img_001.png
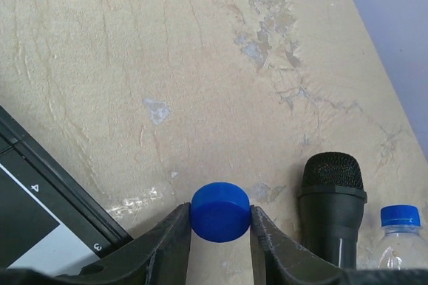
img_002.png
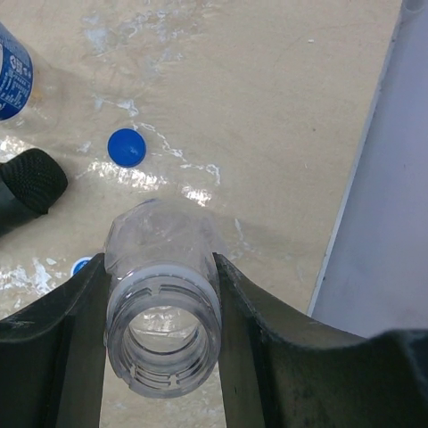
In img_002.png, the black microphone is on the left.
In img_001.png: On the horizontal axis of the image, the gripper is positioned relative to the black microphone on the left.
